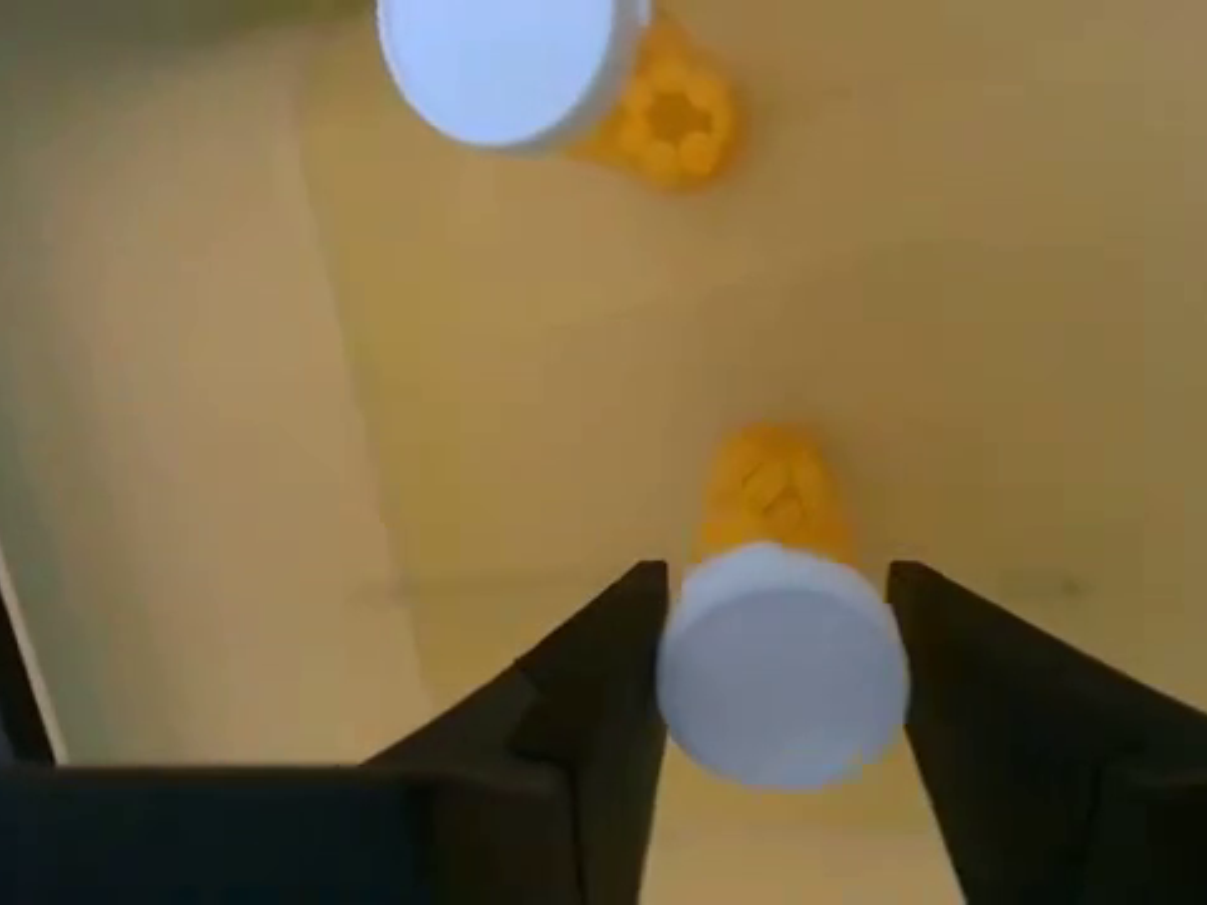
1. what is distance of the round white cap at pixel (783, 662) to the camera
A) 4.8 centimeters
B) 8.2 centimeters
B
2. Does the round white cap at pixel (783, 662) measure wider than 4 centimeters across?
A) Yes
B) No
B
